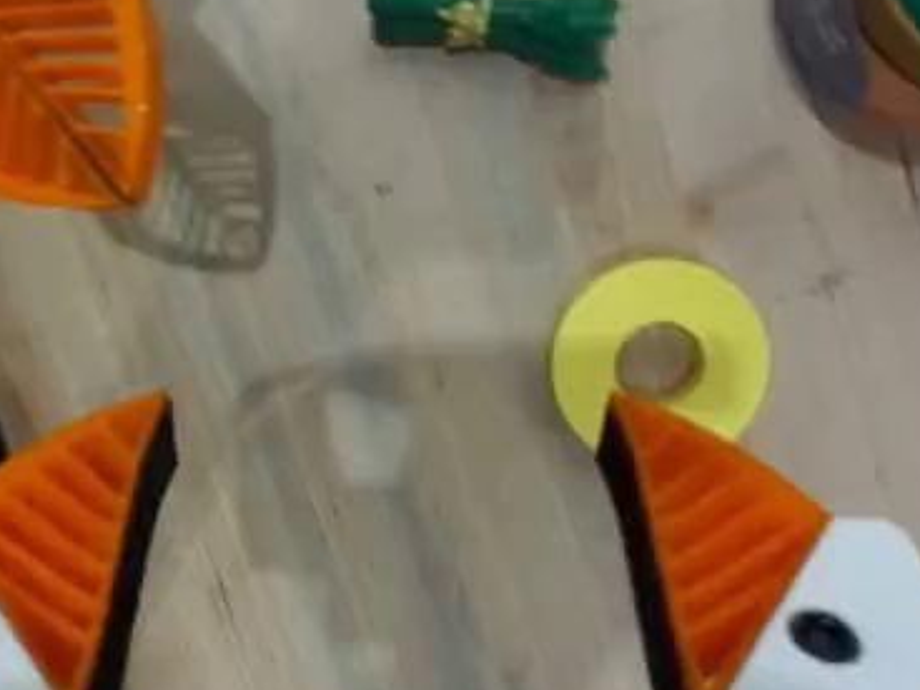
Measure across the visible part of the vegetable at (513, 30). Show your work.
Physical size ≈ 9.4 cm
Opposite edges: (372, 20), (610, 38)
Size in the image = sqrt((610 - 372)^2 + (38 - 20)^2) = 239 px
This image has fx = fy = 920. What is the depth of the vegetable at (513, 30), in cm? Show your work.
Distance = focal length * physical size / size in the image = 920 * 9.4 / 239 = 36.2 cm
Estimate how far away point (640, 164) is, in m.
0.39
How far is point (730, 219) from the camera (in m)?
0.39
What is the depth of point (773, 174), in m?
0.39
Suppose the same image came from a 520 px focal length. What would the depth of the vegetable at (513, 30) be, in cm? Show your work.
Distance = focal length * physical size / size in the image = 520 * 9.4 / 239 = 20.5 cm
